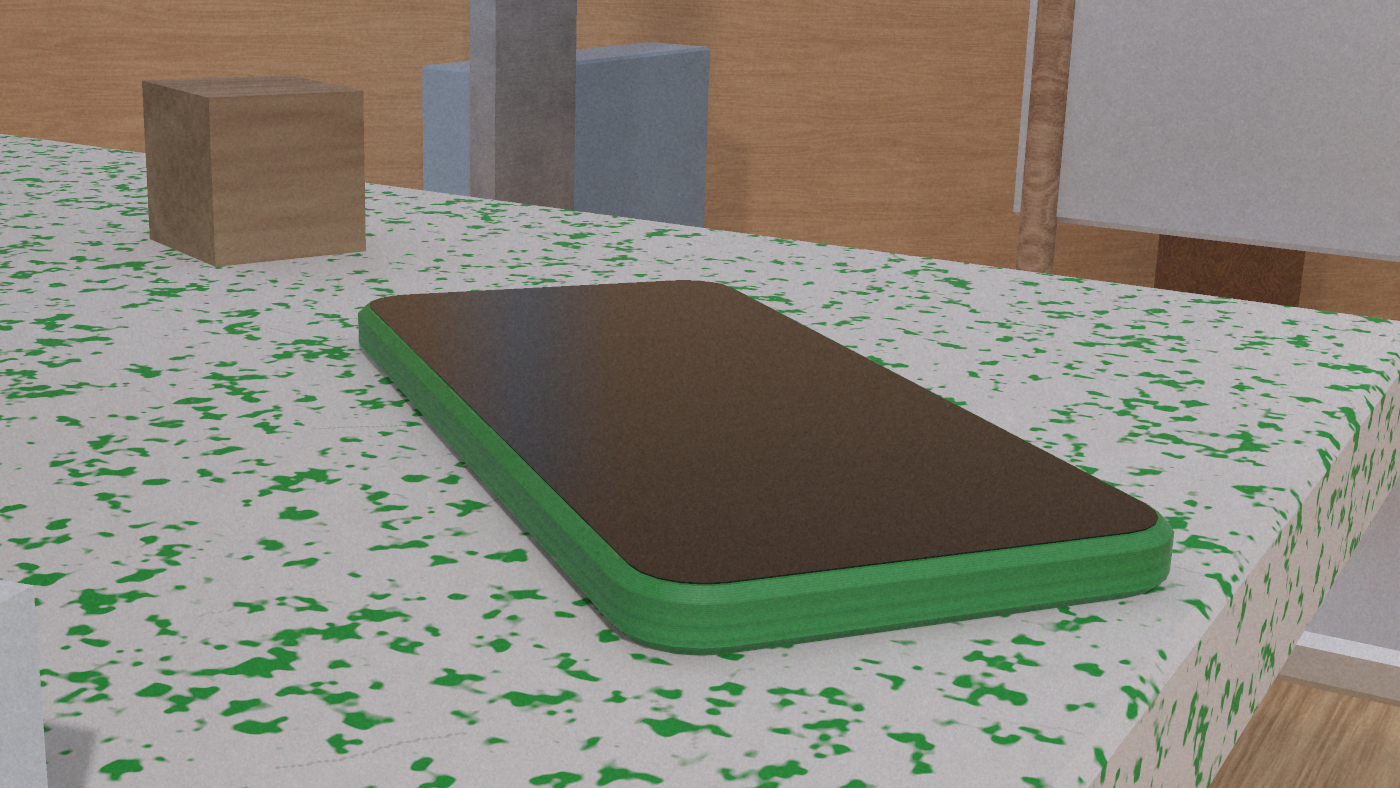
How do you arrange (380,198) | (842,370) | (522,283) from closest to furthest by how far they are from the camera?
(842,370) < (522,283) < (380,198)

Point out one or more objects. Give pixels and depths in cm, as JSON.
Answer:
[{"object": "phone", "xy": [749, 468], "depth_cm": 22.9}]

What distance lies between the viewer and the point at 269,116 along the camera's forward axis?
14.82 inches

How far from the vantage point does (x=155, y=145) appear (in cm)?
39.3

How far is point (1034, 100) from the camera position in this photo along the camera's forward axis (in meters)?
1.316

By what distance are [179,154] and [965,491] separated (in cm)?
22.5

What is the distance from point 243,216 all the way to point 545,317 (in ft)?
0.338

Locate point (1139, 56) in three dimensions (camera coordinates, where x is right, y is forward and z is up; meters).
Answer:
(0.316, 1.284, 0.243)

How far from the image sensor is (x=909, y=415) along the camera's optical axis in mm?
256

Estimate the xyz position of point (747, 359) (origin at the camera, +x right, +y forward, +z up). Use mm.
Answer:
(8, 283, 5)

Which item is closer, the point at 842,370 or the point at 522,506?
the point at 522,506

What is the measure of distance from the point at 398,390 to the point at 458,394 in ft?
0.112

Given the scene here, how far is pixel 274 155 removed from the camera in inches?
14.93

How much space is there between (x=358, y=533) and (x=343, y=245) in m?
0.180

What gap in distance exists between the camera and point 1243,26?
1.245 metres

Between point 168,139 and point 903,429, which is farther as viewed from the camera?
point 168,139

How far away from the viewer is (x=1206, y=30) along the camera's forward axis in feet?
4.125

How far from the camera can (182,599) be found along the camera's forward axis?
0.203 meters
